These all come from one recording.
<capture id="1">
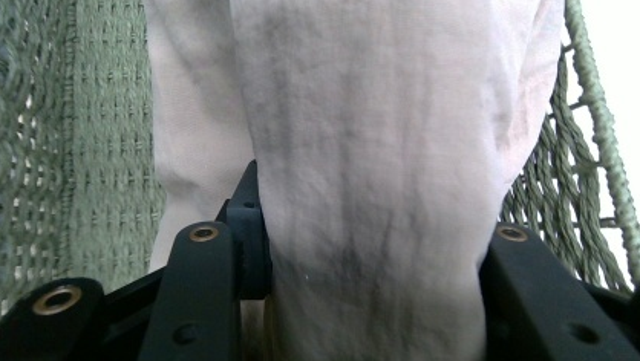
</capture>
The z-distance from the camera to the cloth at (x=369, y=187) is 6.5 centimeters.
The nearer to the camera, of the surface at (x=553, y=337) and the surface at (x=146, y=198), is the surface at (x=553, y=337).
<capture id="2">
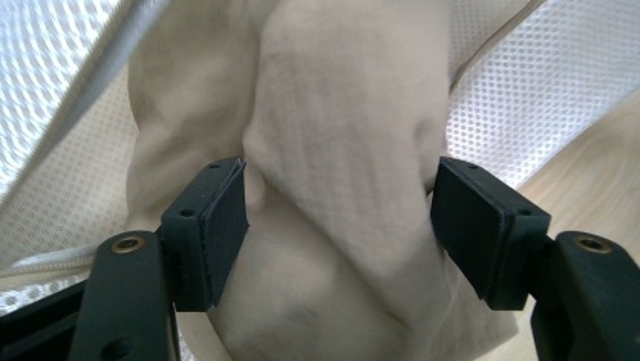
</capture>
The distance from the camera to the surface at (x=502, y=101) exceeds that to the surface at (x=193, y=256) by 13.3 centimeters.
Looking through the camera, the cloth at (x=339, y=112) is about 8.8 centimeters away.
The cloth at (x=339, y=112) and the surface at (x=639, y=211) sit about 24.8 centimeters from each other.
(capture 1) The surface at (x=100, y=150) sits 21.0 centimeters from the camera.
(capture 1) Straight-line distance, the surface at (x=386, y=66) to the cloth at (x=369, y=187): 2.3 centimeters.
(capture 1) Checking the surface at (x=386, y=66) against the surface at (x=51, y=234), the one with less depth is the surface at (x=386, y=66).
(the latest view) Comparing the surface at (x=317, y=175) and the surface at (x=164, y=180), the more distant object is the surface at (x=164, y=180).
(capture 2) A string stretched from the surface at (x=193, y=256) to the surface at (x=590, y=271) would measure 7.6 centimeters.
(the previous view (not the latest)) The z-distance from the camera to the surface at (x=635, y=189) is 25.5 centimeters.
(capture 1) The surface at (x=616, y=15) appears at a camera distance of 29.3 centimeters.
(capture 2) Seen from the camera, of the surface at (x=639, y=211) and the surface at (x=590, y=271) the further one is the surface at (x=639, y=211).
